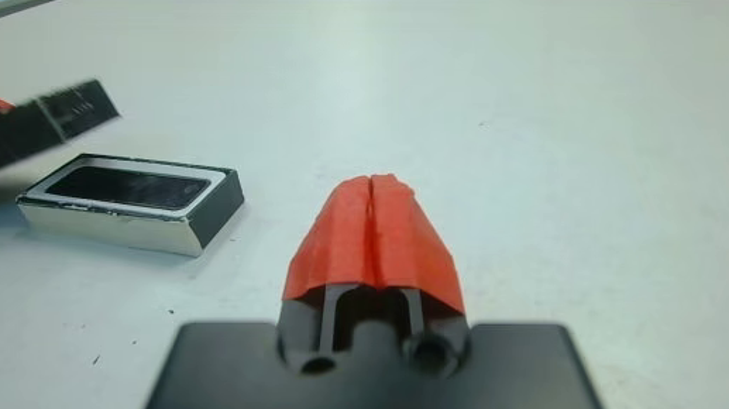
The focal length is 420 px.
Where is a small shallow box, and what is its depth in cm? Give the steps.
Pixel: (167, 206)
Edge pixels: (25, 192), (231, 214)
Size in pixels = √((231 − 25)² + (214 − 192)²) = 207 px
Physical size ≈ 10.8 cm
Distance from the camera = focal length × physical size ÷ size in pixels = 420 × 10.8 ÷ 207 = 21.9 cm
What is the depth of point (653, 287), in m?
0.18
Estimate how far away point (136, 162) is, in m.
0.24
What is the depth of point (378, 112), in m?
0.34
